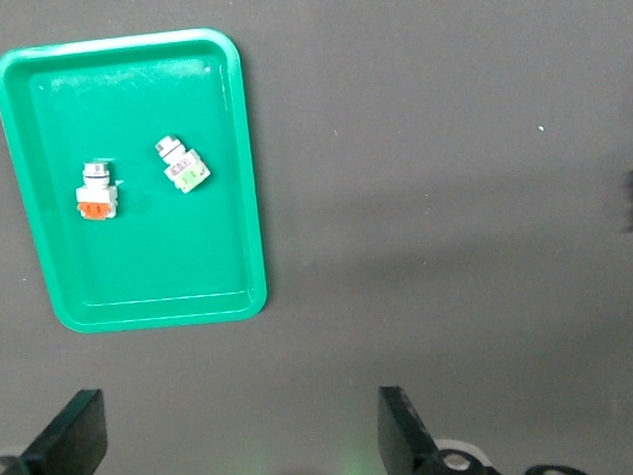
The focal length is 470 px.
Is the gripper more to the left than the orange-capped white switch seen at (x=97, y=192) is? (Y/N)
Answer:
N
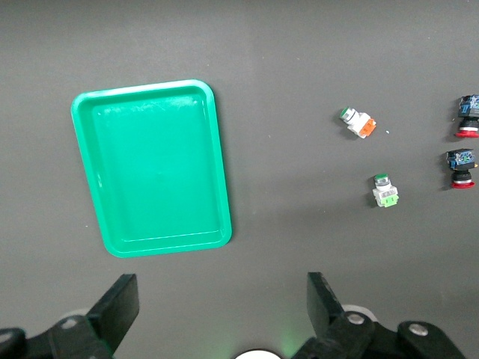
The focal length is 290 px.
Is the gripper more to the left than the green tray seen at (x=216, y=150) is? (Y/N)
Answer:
N
